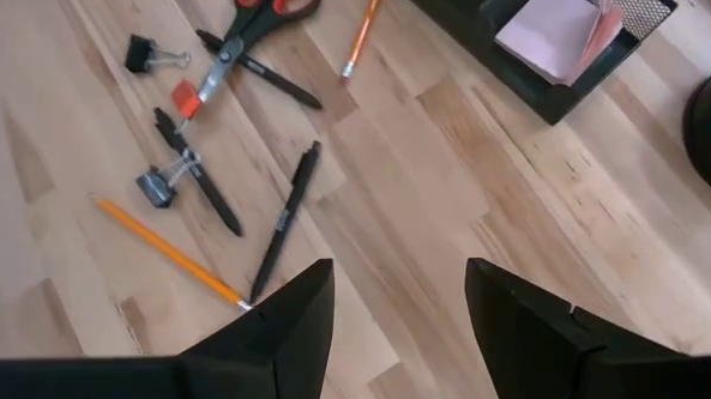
Out of point 511,70 and point 22,106, the one further from the camera is point 22,106.
From the lens, point 676,36 is about 31.9 cm away.
Taking point 526,139 as the reference, point 25,139 is farther away by 5.2 cm.
From the viewpoint of this photo, point 64,310 is 33.3 cm away.
